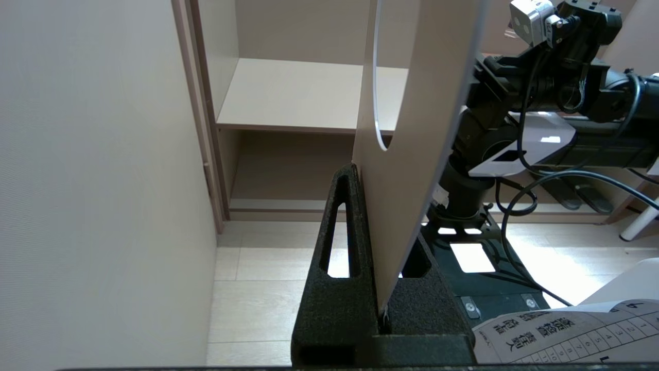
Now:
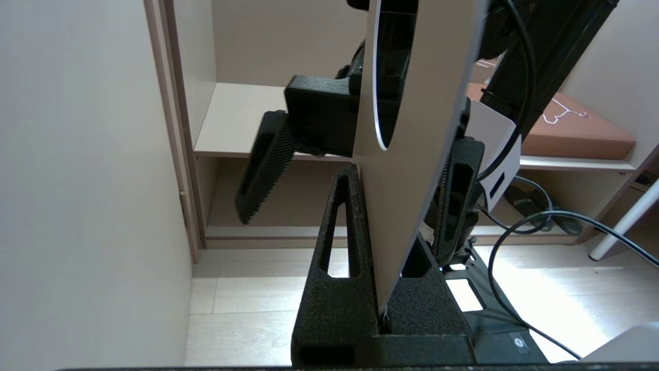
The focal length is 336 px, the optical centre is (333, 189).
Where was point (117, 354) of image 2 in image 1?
[147, 302]
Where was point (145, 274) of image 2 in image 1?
[172, 235]
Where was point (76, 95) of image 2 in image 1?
[105, 56]
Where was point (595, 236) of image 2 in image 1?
[628, 216]
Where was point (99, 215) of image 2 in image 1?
[127, 172]
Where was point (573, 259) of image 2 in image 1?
[602, 239]
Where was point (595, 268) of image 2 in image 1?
[626, 249]
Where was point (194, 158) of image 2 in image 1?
[217, 131]
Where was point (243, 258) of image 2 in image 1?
[265, 230]
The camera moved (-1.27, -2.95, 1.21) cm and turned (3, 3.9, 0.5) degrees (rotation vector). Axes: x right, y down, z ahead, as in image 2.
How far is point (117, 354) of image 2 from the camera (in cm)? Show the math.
Same point in image 1: (147, 302)
Lens distortion: small
Without the rotation = (147, 302) rotated by (-3, -3.9, -0.5) degrees = (113, 329)
Parallax in y = 329 - 354 = -25 px
Pixels from centre = 329 - 189 = 140 px
Depth = (focal length · move down - pixels from centre · move ahead) / parallax = (336 · (-2.95) - 140 · 1.21) / (-25) = (-991.2 - 169.4) / (-25) = -1160.6 / (-25) = 46.4 cm
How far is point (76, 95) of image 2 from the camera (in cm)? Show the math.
Same point in image 1: (105, 56)
Lens distortion: small
Without the rotation = (105, 56) rotated by (-3, -3.9, -0.5) degrees = (74, 72)
Parallax in y = 72 - 95 = -23 px
Pixels from centre = 72 - 189 = -117 px
Depth = (focal length · move down - pixels from centre · move ahead) / parallax = (336 · (-2.95) - (-117) · 1.21) / (-23) = (-991.2 - (-141.57)) / (-23) = -849.63 / (-23) = 36.9 cm
